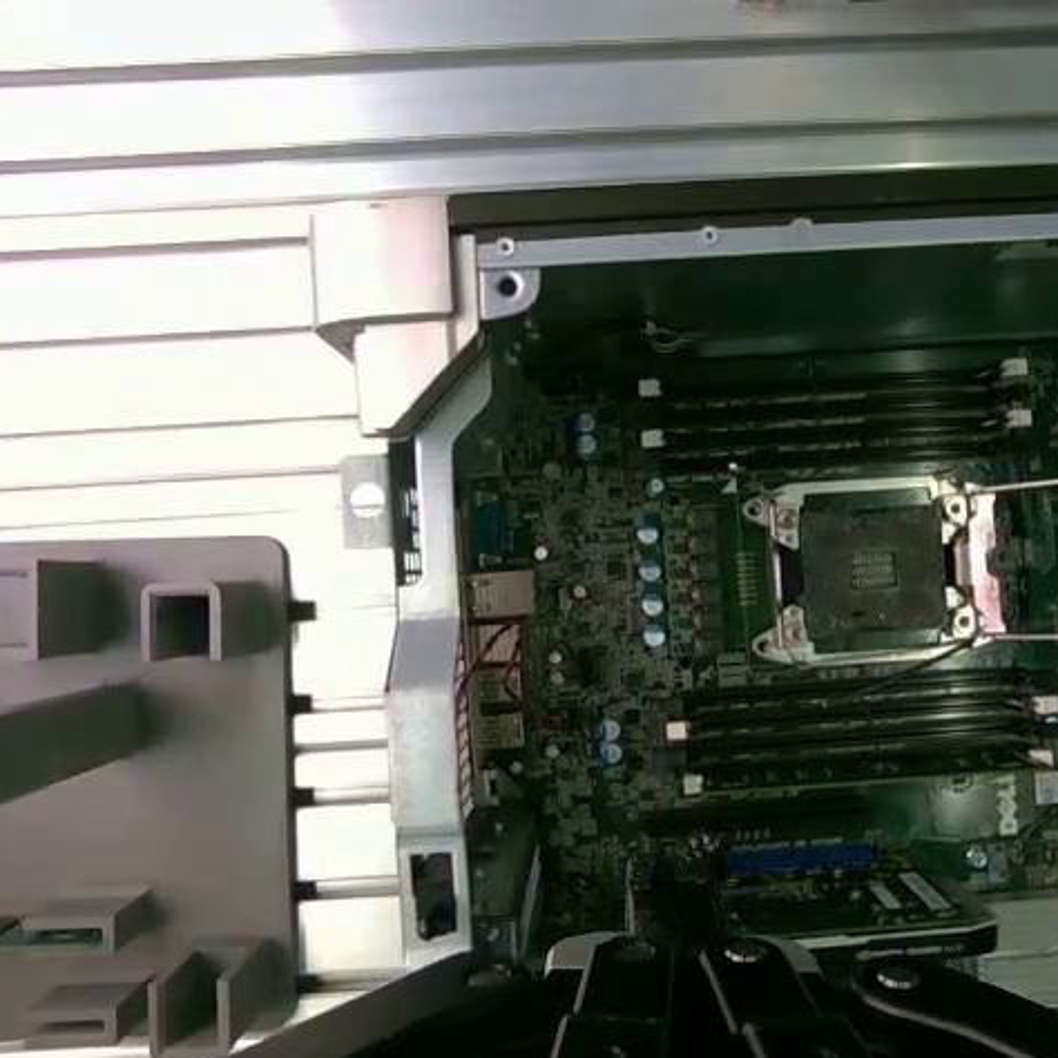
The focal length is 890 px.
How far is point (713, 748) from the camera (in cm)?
35.8
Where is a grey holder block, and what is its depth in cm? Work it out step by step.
Pixel: (215, 992)
Endpoints: (148, 1002), (271, 1002)
Span in pixels = 271 - 148 = 123 px
Physical span ≈ 4.7 cm
Distance = focal length · physical span / span in pixels = 890 · 4.7 / 123 = 34.0 cm
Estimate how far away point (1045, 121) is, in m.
0.39
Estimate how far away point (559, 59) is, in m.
0.39
